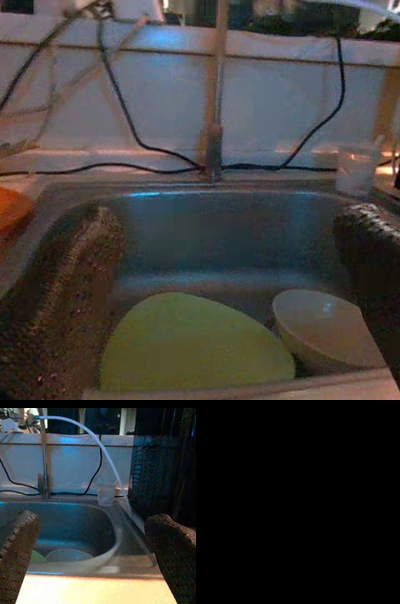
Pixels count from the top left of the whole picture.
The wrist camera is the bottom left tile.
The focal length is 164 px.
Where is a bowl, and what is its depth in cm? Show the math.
Position in the image: (68, 554)
Edges: (45, 556), (89, 554)
Apparent size = √((89 − 45)² + (556 − 554)²) = 44 px
True size ≈ 14.1 cm
Depth = focal length × true size ÷ apparent size = 164 × 14.1 ÷ 44 = 52.6 cm
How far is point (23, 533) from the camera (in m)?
0.077
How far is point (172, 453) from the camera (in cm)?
29.7
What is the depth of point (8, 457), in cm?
62.8
